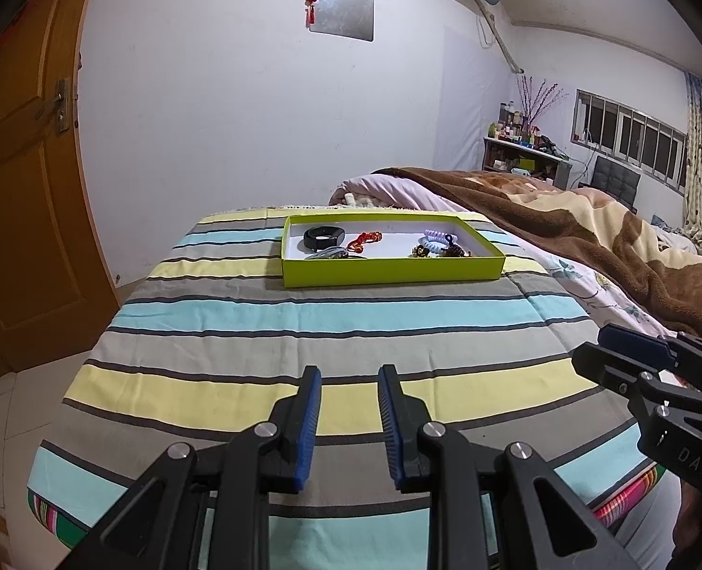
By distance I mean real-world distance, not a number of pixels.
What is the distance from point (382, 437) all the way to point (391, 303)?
15.2 centimetres

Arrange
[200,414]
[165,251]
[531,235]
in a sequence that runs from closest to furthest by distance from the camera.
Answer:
[200,414] → [531,235] → [165,251]

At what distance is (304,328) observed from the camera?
26.1cm

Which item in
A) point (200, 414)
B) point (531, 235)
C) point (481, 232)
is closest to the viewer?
point (200, 414)

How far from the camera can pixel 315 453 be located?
15.9 centimetres

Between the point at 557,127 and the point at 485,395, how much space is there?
9.140 feet

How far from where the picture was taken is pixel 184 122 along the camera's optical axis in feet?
3.097

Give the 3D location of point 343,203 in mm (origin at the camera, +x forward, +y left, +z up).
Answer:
(863, 21, 249)

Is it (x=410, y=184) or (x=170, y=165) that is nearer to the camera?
(x=410, y=184)

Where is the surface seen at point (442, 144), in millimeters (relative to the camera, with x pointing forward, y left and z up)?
(1859, -662, 1021)

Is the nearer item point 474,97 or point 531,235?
point 531,235

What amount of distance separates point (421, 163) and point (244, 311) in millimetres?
1879

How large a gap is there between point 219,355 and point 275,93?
1321mm

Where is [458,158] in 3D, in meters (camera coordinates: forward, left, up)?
(2.024, -0.840, 1.002)

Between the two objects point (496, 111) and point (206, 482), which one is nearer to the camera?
point (206, 482)

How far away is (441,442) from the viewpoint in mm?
70

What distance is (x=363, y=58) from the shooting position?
4.013ft

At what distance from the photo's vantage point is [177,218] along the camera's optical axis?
1.135 meters

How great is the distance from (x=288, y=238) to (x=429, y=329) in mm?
234

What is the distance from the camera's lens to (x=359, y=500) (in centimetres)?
13.2

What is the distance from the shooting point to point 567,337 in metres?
0.255

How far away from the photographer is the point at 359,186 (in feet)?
2.682

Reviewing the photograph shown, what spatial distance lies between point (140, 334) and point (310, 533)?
24.1 centimetres
